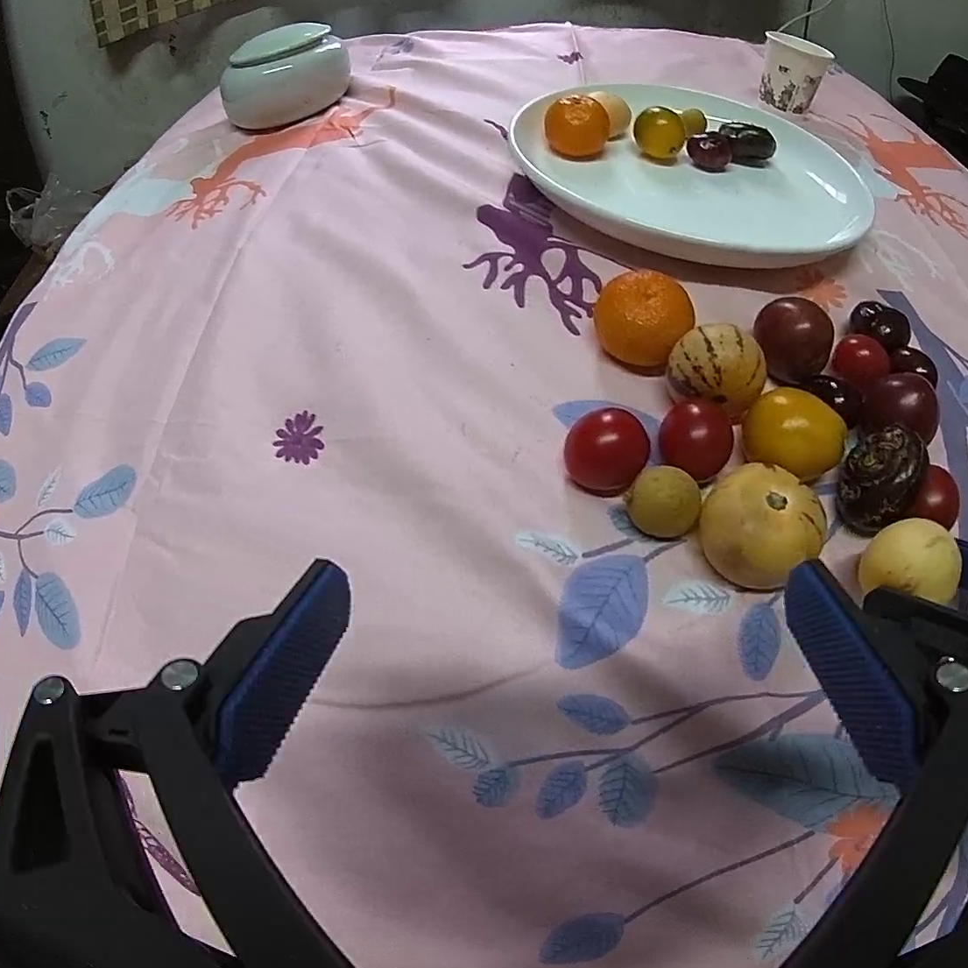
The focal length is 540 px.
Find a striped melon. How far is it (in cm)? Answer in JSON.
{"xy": [718, 361], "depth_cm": 20.2}
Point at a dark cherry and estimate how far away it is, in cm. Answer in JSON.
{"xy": [835, 392], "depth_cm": 21.0}
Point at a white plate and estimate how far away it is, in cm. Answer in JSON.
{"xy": [795, 210], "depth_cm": 33.4}
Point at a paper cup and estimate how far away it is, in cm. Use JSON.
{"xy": [795, 64], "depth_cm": 40.5}
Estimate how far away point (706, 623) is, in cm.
16.9
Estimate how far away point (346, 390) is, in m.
0.228
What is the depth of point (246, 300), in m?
0.261
